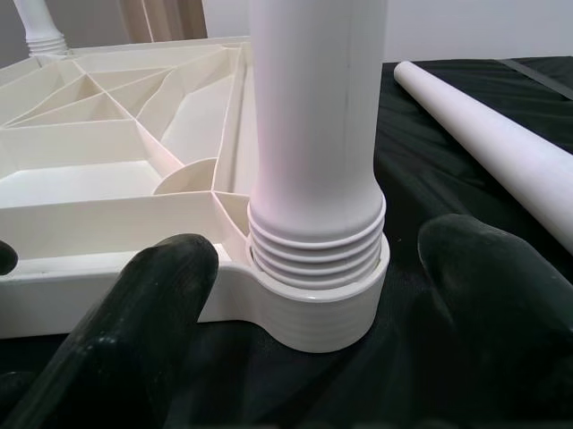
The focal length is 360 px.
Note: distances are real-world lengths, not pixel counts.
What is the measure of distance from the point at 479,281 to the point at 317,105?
1.96 inches

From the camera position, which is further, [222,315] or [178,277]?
[222,315]

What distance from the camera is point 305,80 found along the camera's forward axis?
0.251 ft

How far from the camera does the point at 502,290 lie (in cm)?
6.8

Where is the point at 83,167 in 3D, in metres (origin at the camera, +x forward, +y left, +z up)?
(0.219, 0.124, 0.026)

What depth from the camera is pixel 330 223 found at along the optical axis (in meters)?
0.09

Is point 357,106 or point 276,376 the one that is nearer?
point 357,106

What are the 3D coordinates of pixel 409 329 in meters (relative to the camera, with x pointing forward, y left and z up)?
(0.127, -0.043, -0.042)

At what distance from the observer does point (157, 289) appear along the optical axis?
68mm

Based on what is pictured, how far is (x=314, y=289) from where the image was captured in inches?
4.11

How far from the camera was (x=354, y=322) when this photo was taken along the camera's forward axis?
0.11 metres

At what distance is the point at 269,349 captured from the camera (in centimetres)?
12.4

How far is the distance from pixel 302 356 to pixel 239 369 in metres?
0.02

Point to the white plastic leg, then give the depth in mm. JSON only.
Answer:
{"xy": [314, 116], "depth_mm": 80}

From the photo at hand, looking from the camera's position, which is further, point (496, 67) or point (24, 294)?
point (496, 67)

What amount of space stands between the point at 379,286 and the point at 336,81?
0.07 m

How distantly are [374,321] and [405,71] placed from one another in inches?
12.78

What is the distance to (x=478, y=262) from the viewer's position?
7.4cm
